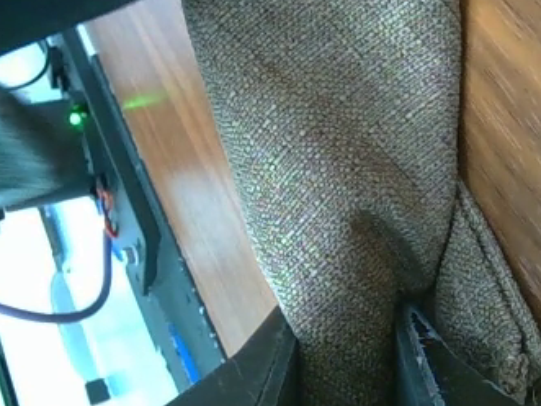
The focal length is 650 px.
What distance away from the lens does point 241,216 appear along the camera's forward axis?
24.1 cm

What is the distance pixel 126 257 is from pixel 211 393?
1.022ft

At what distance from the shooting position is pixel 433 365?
9.7 cm

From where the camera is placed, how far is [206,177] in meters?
0.269

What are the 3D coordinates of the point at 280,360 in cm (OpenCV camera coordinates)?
(0.2, 2.5, 10.3)

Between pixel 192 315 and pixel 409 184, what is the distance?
24.2 cm

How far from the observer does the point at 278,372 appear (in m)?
0.099

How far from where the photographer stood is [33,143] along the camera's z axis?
7.7 centimetres

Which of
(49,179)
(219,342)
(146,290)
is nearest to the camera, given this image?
(49,179)

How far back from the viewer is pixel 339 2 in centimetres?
11.1

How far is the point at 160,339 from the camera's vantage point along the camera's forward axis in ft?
1.322

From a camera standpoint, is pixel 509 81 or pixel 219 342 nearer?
pixel 509 81

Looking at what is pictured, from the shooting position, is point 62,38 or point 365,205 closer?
point 365,205

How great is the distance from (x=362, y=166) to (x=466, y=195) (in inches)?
0.82

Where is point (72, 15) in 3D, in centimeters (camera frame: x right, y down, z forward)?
(-3.4, -3.3, 12.0)

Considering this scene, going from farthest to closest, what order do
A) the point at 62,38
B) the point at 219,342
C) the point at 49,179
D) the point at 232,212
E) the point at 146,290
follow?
the point at 62,38, the point at 146,290, the point at 219,342, the point at 232,212, the point at 49,179

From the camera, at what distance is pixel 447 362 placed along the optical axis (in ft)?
0.322

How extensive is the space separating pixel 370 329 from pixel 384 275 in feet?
0.034

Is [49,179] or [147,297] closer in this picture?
[49,179]

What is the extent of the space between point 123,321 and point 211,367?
0.722 feet

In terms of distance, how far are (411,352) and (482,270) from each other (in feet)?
0.072

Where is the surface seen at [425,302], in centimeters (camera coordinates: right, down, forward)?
(3.1, 2.0, 12.6)

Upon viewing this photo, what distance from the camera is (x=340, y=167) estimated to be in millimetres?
115
